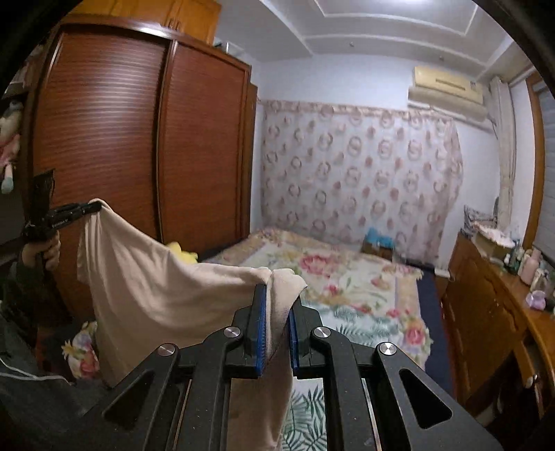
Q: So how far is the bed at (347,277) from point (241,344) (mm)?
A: 1312
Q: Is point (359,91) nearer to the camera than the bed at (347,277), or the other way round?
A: bed at (347,277)
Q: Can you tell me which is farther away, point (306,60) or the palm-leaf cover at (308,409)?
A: point (306,60)
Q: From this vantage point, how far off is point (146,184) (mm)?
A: 921
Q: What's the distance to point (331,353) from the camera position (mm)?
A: 66
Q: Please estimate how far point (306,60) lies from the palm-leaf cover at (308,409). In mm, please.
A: 2821
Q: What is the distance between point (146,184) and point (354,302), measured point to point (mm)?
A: 1241
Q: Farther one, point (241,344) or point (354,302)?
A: point (354,302)
